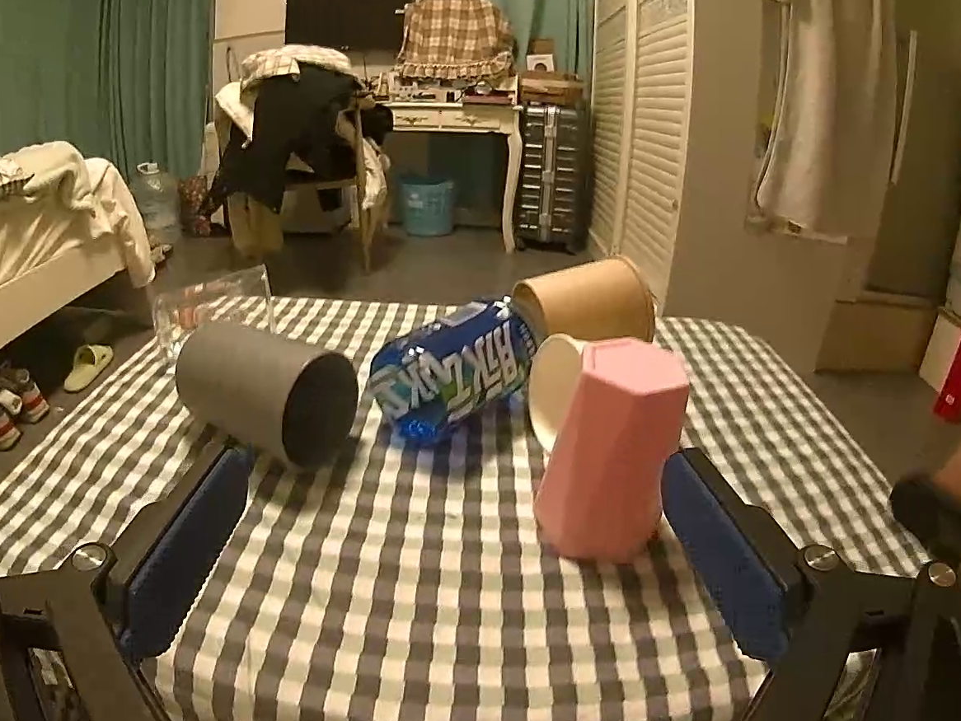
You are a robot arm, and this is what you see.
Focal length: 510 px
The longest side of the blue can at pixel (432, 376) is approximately 106 mm.
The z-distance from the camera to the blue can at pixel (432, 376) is 270 mm.
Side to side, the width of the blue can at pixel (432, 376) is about 58 mm.
